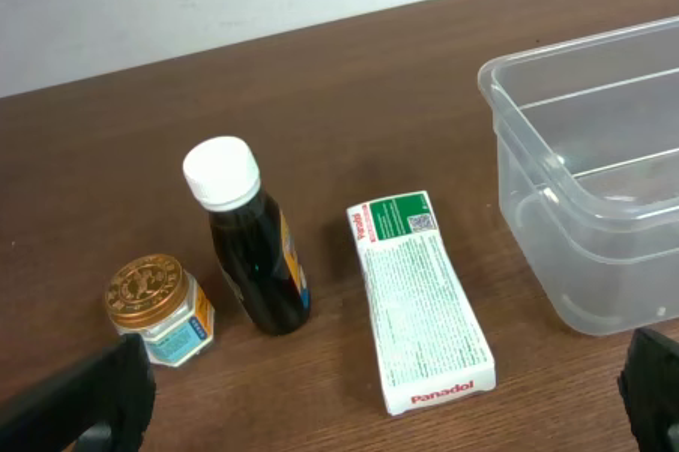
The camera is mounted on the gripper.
### Gripper yanks the bottle at pixel x=262, y=268 sideways, camera view: which way does it go, left or right?
right

### Suppose someone nudged the bottle at pixel x=262, y=268 closer to the gripper. In the camera's view, would it shift right or left?
right

